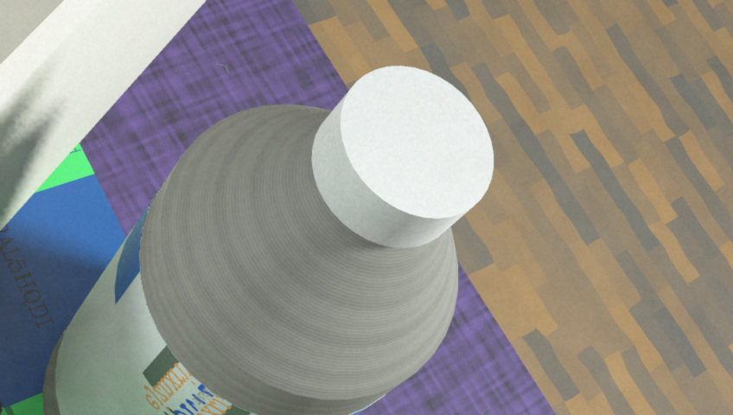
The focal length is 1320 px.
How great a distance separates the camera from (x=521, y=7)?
1365 millimetres

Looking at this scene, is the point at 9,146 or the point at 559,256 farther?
the point at 559,256

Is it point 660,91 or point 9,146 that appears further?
point 660,91

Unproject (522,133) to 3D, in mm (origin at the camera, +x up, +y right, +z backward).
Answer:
(72, 152, -1292)

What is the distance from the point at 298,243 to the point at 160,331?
1.61 inches

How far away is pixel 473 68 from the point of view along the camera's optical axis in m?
1.301

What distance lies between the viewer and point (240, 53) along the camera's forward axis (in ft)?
1.368

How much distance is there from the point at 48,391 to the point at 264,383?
0.106m

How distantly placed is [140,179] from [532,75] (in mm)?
983

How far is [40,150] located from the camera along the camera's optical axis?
32.1cm

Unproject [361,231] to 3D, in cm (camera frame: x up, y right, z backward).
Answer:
(-0.4, -0.1, -23.3)

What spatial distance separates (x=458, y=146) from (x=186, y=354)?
0.070m

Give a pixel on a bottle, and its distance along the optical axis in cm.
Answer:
[285, 261], 24.2 cm

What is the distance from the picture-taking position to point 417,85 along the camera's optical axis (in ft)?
0.778

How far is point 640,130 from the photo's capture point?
4.469 ft

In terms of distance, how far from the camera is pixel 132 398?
0.287 metres

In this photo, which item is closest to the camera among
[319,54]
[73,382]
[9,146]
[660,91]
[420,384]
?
[9,146]

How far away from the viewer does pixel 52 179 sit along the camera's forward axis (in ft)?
1.216
